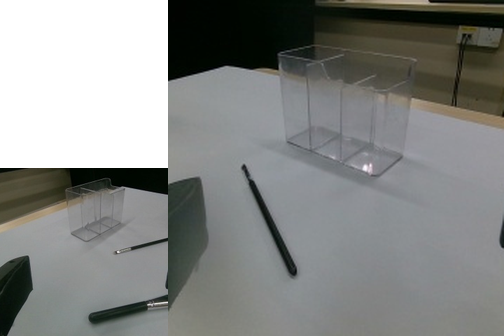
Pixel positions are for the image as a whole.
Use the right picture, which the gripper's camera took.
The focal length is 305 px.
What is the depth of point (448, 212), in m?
0.25
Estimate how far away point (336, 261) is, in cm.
20.7
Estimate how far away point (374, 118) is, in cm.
26.3
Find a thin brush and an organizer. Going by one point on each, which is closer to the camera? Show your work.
Thin brush: at (269, 219), depth ~ 23.8 cm
Organizer: at (347, 105), depth ~ 27.4 cm
Comparison: 23.8 < 27.4
Closer to the camera: thin brush
